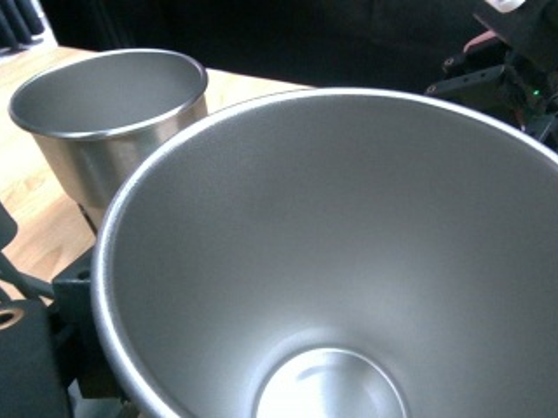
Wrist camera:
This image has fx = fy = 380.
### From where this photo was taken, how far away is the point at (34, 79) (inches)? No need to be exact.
7 in.

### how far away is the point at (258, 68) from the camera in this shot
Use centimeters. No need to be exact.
127 cm.

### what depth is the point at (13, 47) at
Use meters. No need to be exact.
1.86 m.

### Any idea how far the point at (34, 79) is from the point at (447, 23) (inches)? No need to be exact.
39 in.

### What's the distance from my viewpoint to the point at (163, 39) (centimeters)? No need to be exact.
136 cm.

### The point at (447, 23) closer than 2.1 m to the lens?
Yep.

